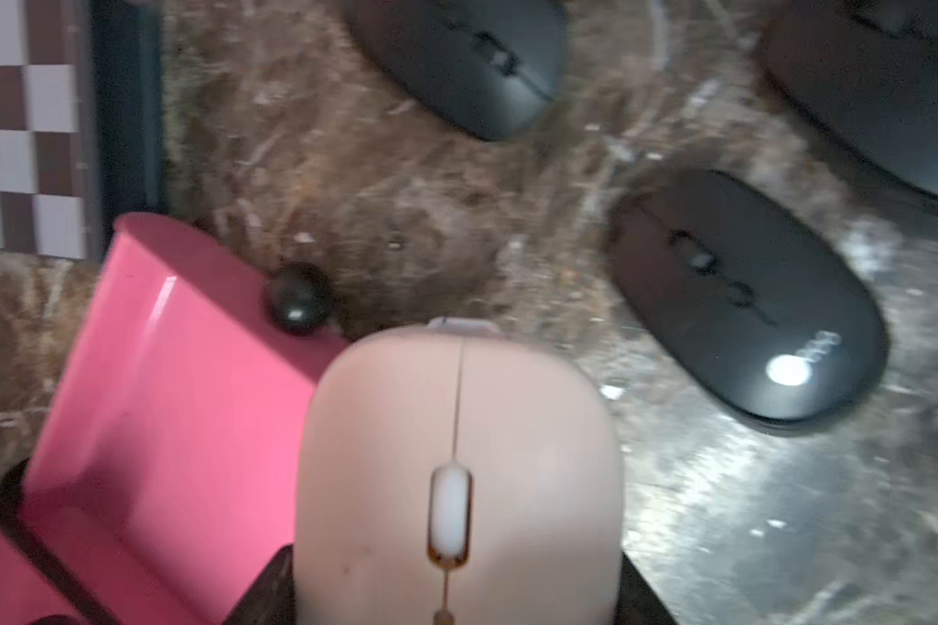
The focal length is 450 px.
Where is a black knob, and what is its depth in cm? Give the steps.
Pixel: (301, 298)
Edge pixels: (270, 318), (328, 279)
Size in the image = sqrt((328 - 270)**2 + (318 - 279)**2) = 70 px
Actual size ~ 2.8 cm
Distance = focal length * actual size / size in the image = 450 * 2.8 / 70 = 18.0 cm
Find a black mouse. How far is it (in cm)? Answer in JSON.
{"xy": [458, 22], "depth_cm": 16.2}
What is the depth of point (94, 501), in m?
0.270
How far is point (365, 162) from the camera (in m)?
0.210
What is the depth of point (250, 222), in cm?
23.2
